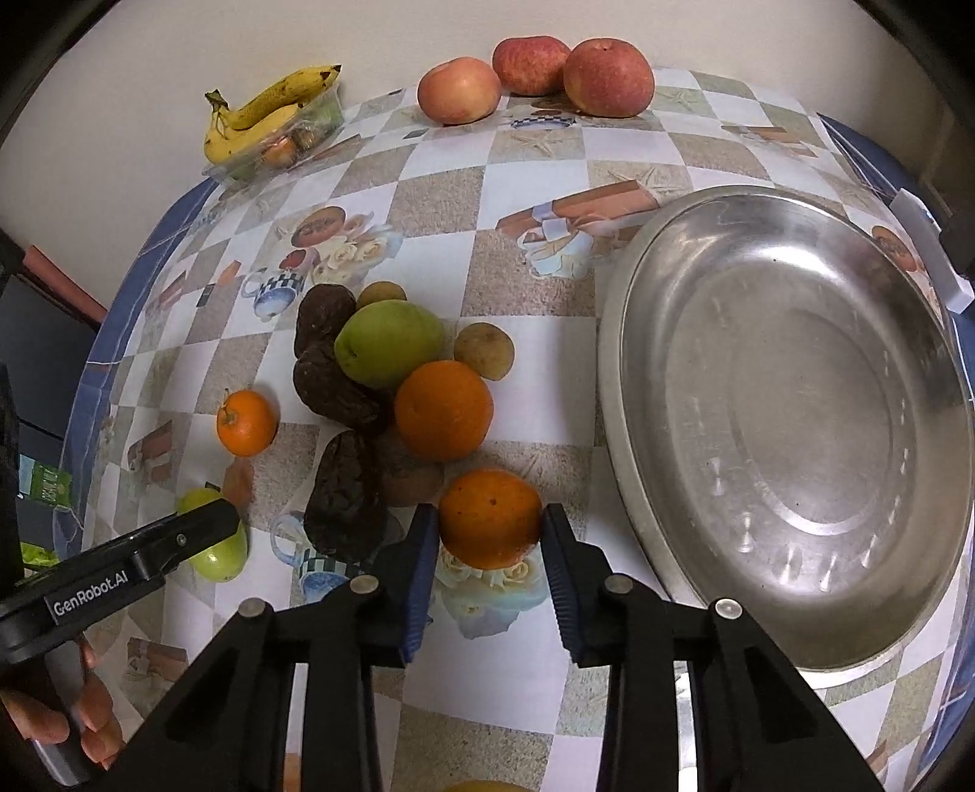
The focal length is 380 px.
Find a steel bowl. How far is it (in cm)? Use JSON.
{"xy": [783, 388], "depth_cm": 13.2}
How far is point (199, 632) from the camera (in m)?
0.16
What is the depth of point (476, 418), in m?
0.14
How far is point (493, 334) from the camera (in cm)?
15.2
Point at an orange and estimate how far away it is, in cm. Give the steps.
Pixel: (445, 405)
Opposite edges: (443, 360), (443, 461)
Size in pixels = 461 − 360 = 101 px
True size ≈ 3.8 cm
Distance from the camera = focal length × true size / size in pixels = 380 × 3.8 / 101 = 14.3 cm
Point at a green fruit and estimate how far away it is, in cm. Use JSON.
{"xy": [387, 339], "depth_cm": 14.0}
